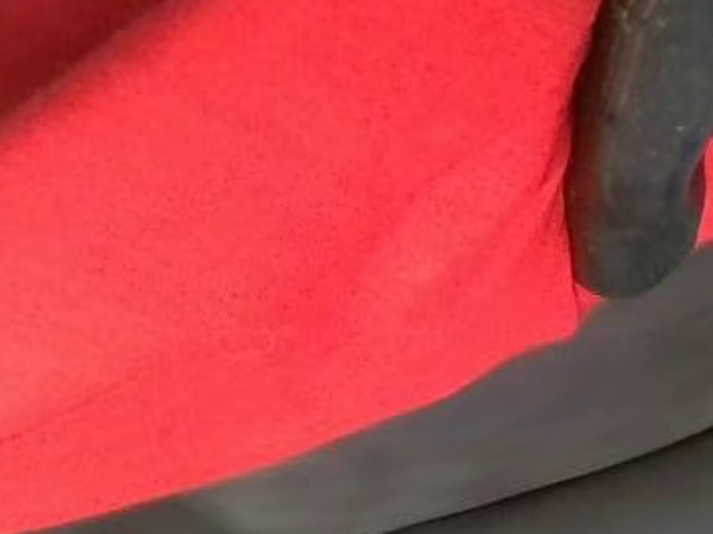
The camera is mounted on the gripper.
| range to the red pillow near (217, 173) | 0.06m |
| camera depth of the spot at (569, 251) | 0.08m |
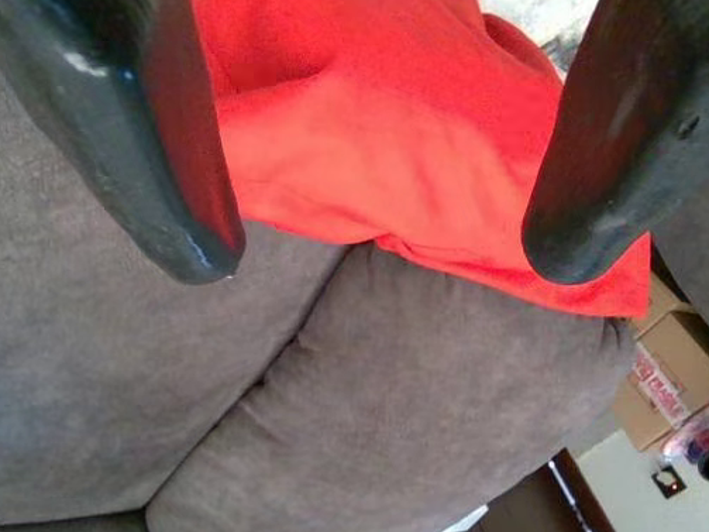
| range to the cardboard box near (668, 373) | 1.06m |
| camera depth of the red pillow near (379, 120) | 0.26m |
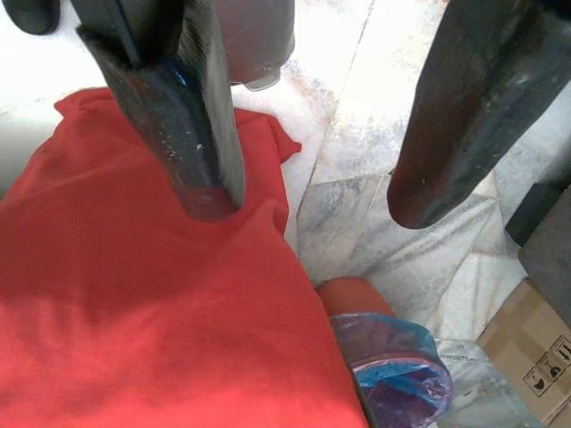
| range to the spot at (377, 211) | 0.73m |
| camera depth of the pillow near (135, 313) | 0.22m |
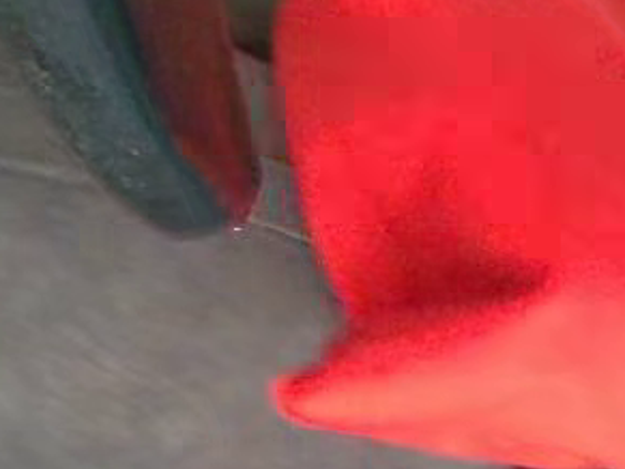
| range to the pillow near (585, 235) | 0.27m |
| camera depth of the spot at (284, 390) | 0.28m |
